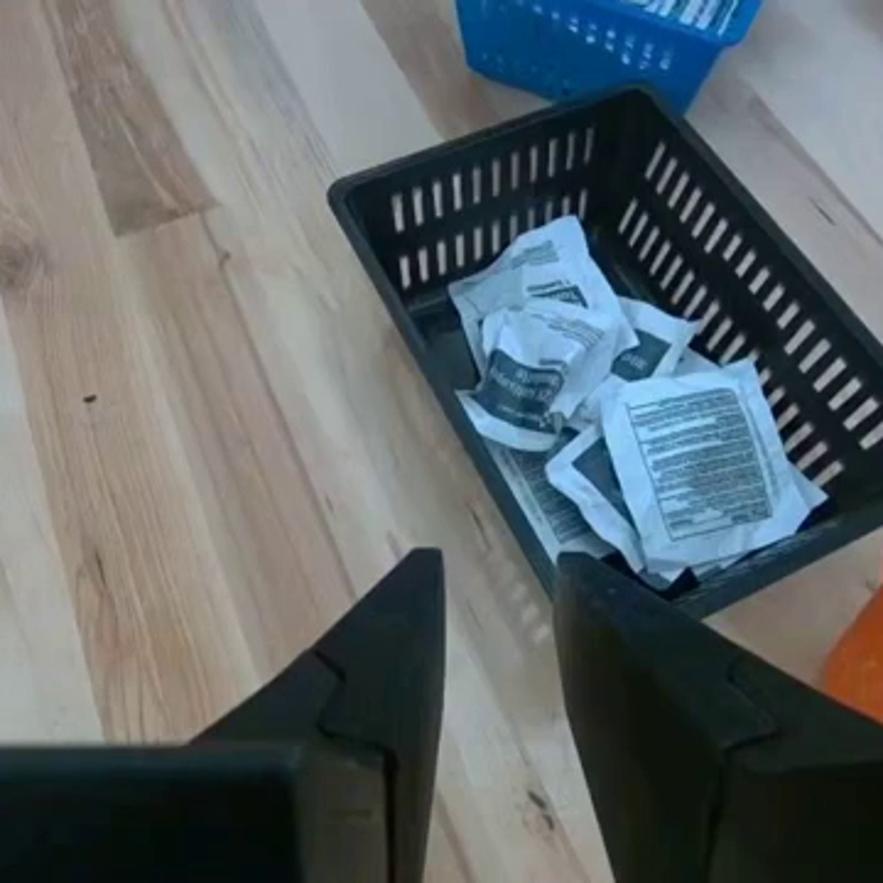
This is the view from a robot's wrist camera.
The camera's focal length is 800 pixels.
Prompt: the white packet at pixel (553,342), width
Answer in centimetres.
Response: It's about 3 centimetres across.

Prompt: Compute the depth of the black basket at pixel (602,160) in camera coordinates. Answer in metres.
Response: Maybe 0.26 metres.

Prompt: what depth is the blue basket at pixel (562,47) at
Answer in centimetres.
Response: It's 29 centimetres away.

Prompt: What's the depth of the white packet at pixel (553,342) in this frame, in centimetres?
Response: The white packet at pixel (553,342) sits about 25 centimetres away.

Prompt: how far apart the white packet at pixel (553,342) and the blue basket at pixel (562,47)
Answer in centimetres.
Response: ~13 centimetres

